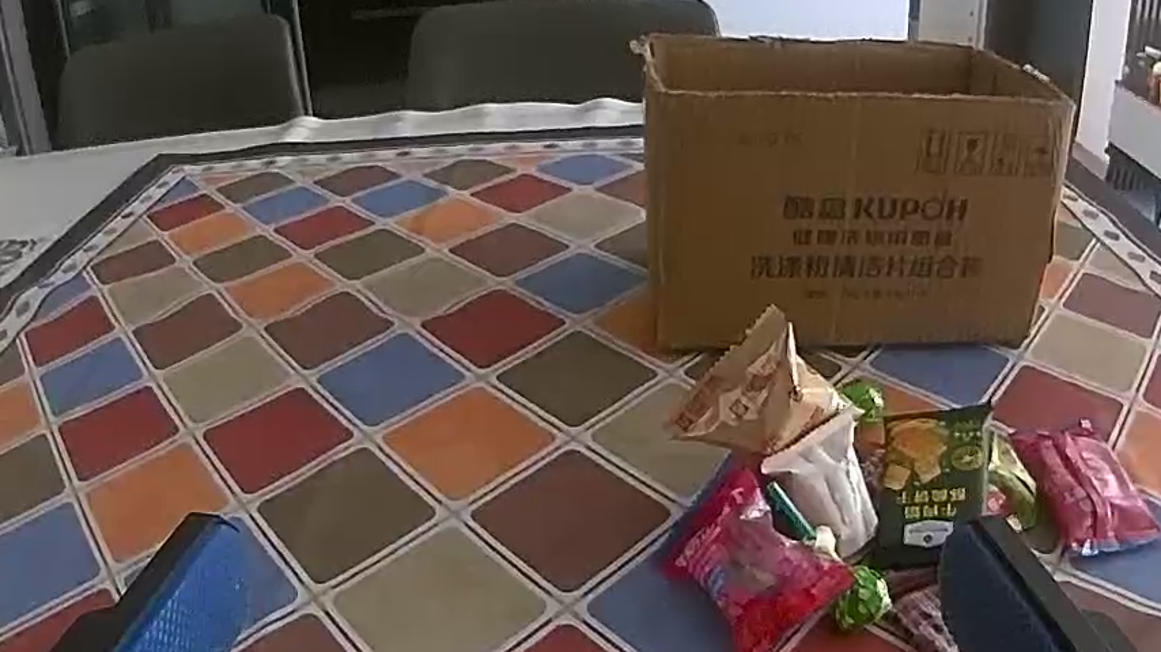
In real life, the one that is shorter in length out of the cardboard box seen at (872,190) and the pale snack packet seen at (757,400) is the pale snack packet.
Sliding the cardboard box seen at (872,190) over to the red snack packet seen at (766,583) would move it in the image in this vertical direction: down.
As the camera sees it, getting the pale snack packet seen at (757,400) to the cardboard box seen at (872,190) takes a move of 7.9 cm to the right, 9.3 cm up and 9.1 cm forward.
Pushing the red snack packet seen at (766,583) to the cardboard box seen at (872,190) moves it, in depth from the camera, farther
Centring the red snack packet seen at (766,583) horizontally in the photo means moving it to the left.
